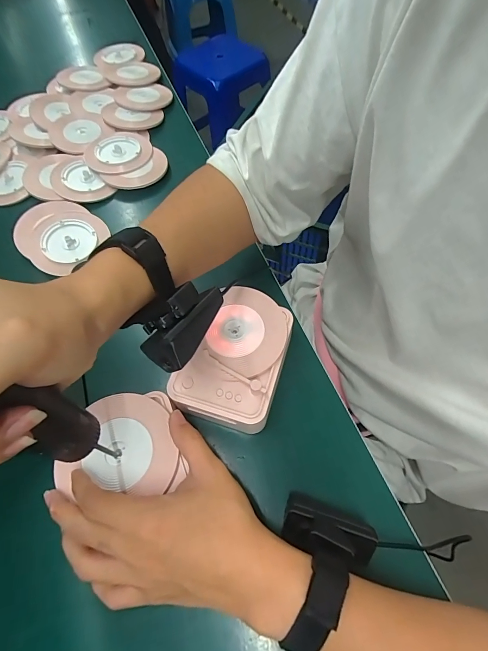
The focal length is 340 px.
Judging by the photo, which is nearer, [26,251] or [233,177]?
[233,177]

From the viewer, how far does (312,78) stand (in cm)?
23.3

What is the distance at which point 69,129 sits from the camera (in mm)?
550

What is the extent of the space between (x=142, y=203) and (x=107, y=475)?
0.379m

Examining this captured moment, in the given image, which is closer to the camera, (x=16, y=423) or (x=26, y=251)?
(x=16, y=423)

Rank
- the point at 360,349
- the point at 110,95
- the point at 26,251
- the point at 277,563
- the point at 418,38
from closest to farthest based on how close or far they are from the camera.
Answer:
the point at 418,38
the point at 277,563
the point at 360,349
the point at 26,251
the point at 110,95

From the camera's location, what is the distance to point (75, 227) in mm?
461

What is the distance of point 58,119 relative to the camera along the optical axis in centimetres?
56.7

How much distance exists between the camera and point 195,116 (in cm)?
145.0

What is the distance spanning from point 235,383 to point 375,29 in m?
0.268

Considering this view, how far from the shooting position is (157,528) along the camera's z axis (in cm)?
23.0

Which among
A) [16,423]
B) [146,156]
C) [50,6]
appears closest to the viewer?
[16,423]

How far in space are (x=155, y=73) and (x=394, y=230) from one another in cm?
62.3

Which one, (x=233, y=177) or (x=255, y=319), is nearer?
(x=233, y=177)

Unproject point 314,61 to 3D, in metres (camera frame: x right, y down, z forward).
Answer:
(0.047, -0.175, 0.228)

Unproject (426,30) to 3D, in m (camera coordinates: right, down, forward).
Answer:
(0.091, -0.147, 0.171)

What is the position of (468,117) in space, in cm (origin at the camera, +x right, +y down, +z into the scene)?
(11.4, -10.6, 17.4)

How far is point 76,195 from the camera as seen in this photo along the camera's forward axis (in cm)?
49.0

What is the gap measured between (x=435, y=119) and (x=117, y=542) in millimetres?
327

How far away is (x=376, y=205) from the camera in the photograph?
0.253m

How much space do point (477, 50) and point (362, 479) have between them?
0.333m

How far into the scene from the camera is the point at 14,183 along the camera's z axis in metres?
0.514

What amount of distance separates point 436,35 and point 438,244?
108 mm
